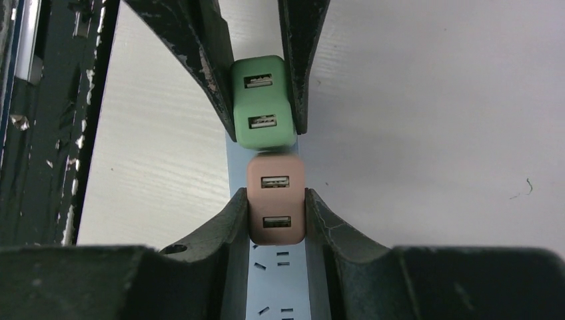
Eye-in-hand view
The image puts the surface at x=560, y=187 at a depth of 0.193 meters.
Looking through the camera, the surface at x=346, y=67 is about 0.197 meters away.
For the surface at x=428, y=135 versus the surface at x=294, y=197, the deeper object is the surface at x=428, y=135.
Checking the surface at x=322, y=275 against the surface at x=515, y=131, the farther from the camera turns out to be the surface at x=515, y=131.
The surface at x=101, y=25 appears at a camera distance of 0.205 meters.
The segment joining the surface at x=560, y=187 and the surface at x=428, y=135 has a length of 0.094 meters.
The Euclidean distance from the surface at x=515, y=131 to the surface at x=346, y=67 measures 0.122 meters.
